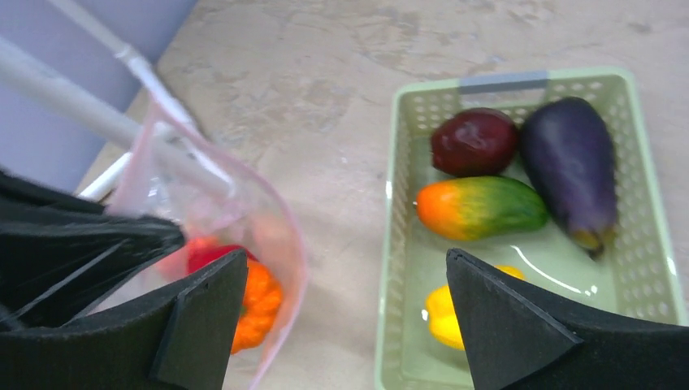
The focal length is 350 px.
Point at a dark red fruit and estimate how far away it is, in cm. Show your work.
Position in the image: (474, 140)
Edge pixels: (431, 145), (517, 139)
Size in pixels = √((517 − 431)² + (145 − 139)²) = 86 px
Physical size ≈ 8.1 cm
Distance = focal length × physical size ÷ size in pixels = 350 × 8.1 ÷ 86 = 33.0 cm
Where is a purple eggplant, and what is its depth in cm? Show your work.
Position in the image: (565, 142)
Edge pixels: (548, 104), (604, 245)
Size in pixels = √((604 − 548)² + (245 − 104)²) = 152 px
Physical size ≈ 13.6 cm
Distance = focal length × physical size ÷ size in pixels = 350 × 13.6 ÷ 152 = 31.3 cm
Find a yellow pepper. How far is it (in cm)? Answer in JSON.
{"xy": [444, 325], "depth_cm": 29.7}
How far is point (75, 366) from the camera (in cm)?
5.6
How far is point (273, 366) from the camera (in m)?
0.379
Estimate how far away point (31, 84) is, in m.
0.228
